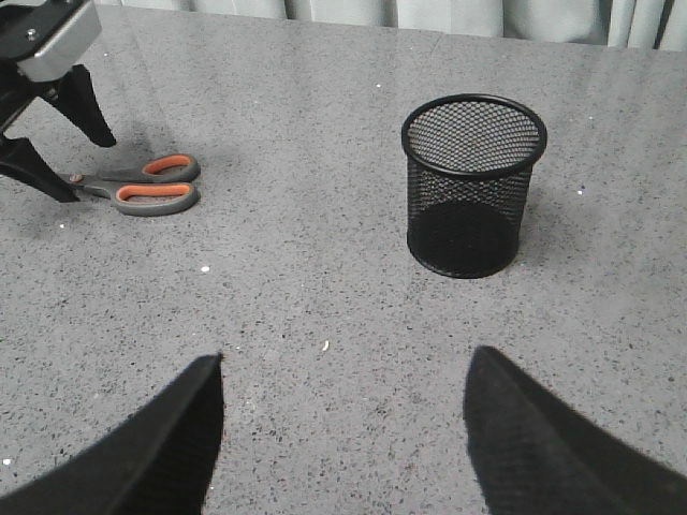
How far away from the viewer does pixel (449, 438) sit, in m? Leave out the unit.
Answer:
0.290
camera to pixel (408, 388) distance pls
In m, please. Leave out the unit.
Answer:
0.312
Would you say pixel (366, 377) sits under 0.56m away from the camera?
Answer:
yes
